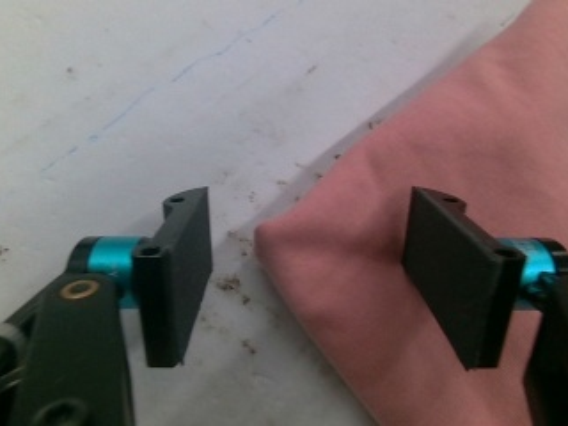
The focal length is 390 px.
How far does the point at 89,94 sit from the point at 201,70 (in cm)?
3.6

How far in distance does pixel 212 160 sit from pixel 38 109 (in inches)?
2.03

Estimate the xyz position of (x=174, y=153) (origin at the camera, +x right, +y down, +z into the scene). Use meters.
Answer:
(-0.033, -0.018, 0.114)

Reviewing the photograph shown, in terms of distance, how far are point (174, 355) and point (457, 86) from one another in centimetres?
13.1

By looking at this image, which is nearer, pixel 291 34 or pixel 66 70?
pixel 66 70

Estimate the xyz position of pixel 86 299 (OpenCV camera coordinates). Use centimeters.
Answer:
(-3.3, 1.4, 6.3)

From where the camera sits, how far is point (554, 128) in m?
0.141

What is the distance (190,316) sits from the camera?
0.075 m

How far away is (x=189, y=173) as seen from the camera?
0.113 m

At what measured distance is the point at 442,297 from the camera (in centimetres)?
8.3

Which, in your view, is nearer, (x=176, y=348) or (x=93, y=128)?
(x=176, y=348)

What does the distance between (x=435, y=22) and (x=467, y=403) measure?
152 mm

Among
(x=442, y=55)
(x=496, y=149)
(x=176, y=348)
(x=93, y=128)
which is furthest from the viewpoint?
(x=442, y=55)

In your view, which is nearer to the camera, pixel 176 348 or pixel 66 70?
pixel 176 348

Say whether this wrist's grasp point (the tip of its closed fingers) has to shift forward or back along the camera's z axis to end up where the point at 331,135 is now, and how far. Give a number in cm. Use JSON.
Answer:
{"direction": "forward", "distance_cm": 1.9}

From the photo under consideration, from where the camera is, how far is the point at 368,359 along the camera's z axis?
3.50 inches

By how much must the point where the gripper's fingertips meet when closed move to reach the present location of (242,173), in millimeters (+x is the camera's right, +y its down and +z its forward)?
(-20, -19, 5)

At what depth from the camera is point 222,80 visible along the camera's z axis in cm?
12.8

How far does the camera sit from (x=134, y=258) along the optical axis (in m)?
0.064

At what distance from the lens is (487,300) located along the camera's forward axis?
6.9 centimetres

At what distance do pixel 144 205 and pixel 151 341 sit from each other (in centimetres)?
4.9

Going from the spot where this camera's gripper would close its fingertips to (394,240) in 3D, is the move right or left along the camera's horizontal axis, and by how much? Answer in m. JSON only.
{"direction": "right", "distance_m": 0.022}

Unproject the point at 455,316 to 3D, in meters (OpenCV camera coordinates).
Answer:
(0.035, 0.021, 0.078)

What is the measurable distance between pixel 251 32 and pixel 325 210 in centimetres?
7.9

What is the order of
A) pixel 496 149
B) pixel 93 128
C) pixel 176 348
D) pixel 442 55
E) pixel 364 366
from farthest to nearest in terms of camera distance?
pixel 442 55 > pixel 496 149 > pixel 93 128 > pixel 364 366 > pixel 176 348

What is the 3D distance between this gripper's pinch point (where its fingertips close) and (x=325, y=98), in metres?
0.053

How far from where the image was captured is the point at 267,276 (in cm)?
10.2
